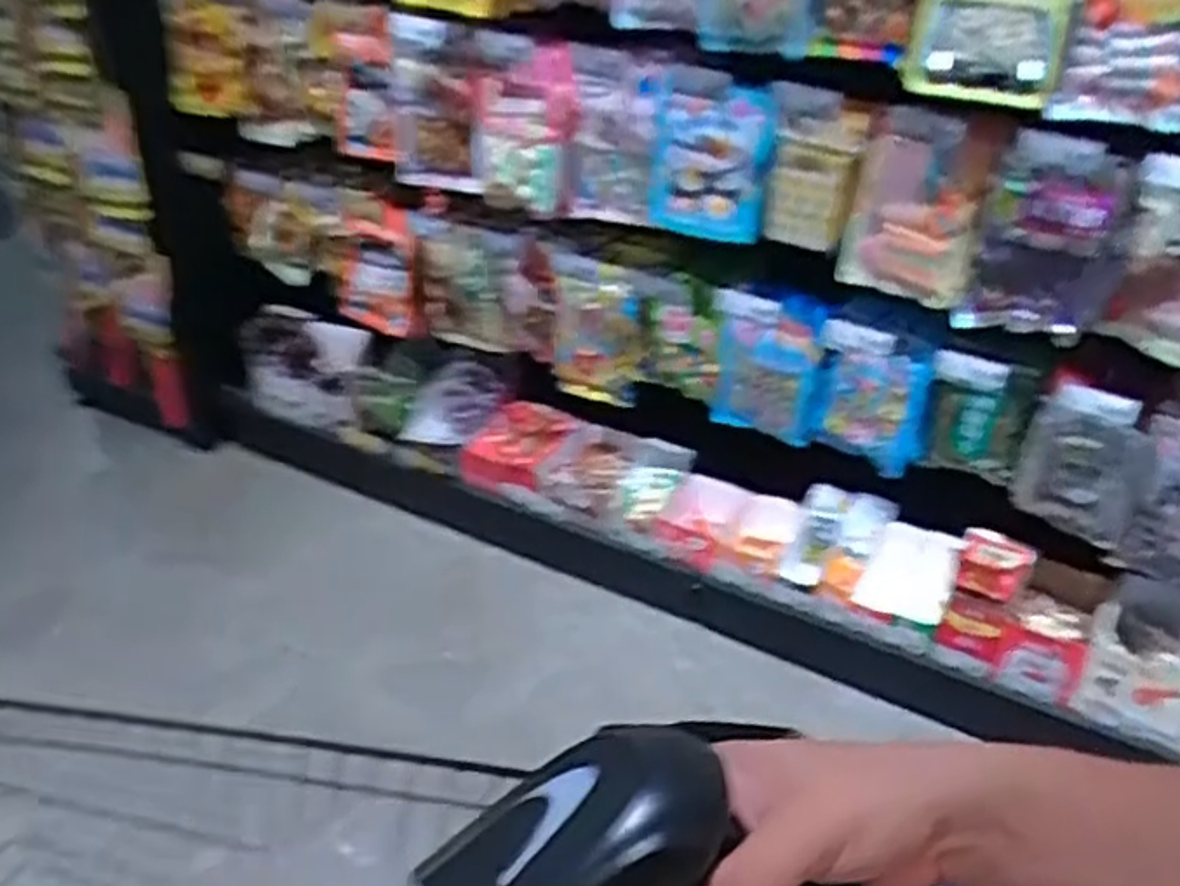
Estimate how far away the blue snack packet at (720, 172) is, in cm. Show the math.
Edge pixels: (728, 83), (728, 243)
Physical size ≈ 25.1 cm
Size in pixels = 243 − 83 = 160 px
Focal length ≈ 1070 px
Depth = focal length × physical size ÷ size in pixels = 1070 × 25.1 ÷ 160 = 167.9 cm
